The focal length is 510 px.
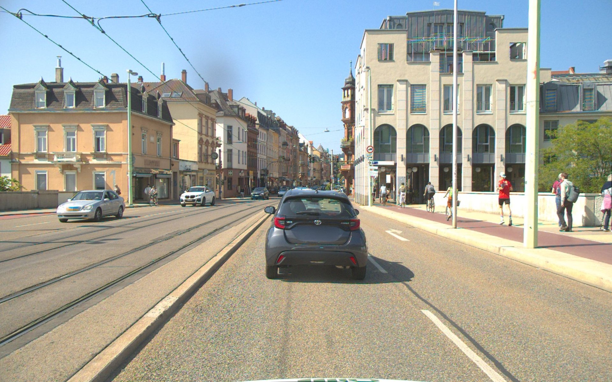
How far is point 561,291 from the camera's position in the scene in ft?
26.5

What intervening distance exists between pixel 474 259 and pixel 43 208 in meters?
33.6

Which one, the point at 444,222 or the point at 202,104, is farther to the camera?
the point at 202,104

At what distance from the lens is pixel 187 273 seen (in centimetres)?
859

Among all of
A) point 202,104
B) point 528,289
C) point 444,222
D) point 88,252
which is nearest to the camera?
point 528,289

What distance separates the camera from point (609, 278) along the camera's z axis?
8.30m

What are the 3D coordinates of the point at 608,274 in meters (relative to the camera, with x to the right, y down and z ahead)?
(4.89, 1.36, 8.48)

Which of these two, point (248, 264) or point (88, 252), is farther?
point (88, 252)

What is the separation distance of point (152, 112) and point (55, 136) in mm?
9448

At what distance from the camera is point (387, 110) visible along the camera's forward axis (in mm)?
50895

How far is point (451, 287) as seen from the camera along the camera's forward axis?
8271 millimetres

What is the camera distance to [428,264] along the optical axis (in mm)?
10721

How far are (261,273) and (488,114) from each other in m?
39.8

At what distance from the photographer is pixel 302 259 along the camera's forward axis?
8214 mm

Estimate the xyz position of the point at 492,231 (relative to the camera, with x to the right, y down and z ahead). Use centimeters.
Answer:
(576, 133, 1630)

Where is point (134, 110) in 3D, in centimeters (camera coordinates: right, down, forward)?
(-1657, -694, 4847)

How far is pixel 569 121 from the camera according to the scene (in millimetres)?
45410

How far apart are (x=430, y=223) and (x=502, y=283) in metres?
11.8

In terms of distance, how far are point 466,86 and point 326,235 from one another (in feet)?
131

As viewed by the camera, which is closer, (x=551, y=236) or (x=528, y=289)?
(x=528, y=289)

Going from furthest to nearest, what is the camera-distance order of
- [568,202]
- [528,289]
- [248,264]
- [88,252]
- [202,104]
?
[202,104]
[568,202]
[88,252]
[248,264]
[528,289]

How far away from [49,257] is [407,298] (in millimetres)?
7782

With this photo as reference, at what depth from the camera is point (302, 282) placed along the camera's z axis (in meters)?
8.32
